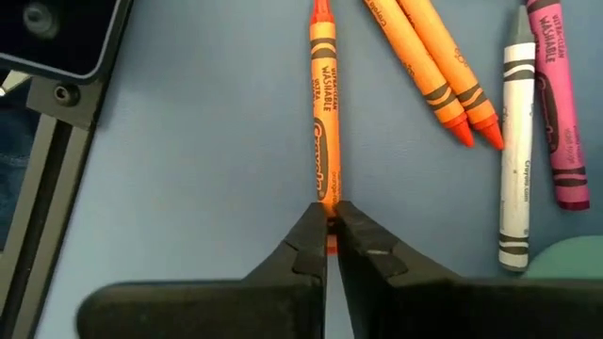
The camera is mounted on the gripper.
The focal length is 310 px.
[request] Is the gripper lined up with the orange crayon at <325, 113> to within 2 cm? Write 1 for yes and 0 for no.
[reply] 0
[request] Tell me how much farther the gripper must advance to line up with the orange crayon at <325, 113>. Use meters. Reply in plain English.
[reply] For the fingertips to be even with the orange crayon at <325, 113>, the arm must advance 0.006 m.
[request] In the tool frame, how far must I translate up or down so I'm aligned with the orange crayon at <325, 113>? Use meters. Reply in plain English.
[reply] The up/down offset of the orange crayon at <325, 113> from the tool axis, in the gripper's frame, is 0.037 m up.
